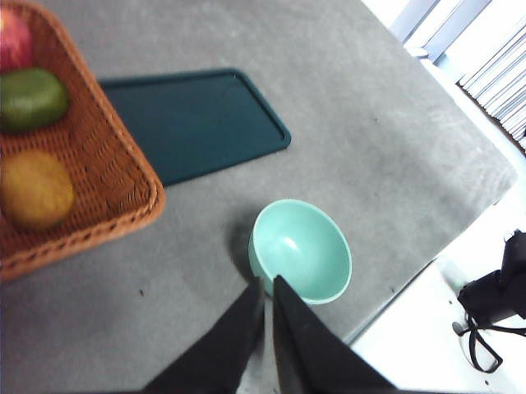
How is the red apple positioned relative to the camera? Give its x, y, z in centimetres, where the axes are x right, y down, z forward.
-24.0, -15.3, 35.2
